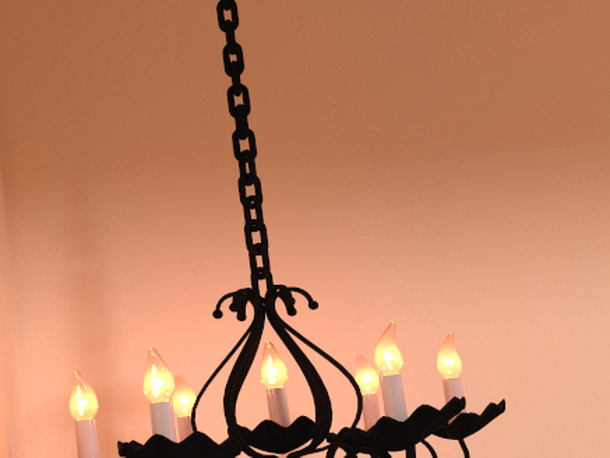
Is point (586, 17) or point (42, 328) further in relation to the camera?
point (586, 17)

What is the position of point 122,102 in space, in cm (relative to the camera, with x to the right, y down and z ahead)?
(-31, -22, 219)

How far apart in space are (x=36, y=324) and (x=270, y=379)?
57 centimetres

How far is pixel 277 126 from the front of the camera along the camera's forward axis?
2.21m

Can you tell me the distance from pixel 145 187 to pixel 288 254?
0.26m

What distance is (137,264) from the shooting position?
2122 mm

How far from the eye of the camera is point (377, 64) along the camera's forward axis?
89.4 inches

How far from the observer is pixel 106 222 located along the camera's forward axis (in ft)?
7.00

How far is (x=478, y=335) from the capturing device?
2.17 metres

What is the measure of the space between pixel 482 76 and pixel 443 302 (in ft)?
1.44

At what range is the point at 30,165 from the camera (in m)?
2.14

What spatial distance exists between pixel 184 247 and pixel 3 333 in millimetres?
373

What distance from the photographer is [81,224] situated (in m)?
2.13

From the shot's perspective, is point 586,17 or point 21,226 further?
point 586,17

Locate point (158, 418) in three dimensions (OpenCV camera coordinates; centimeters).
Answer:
(-17, 22, 145)

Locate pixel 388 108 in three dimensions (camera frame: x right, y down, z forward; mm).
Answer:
(152, -219, 2250)

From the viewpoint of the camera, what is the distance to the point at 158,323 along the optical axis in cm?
210

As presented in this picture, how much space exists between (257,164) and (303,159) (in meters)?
0.08

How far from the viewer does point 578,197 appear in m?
2.25

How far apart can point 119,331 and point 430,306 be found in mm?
530
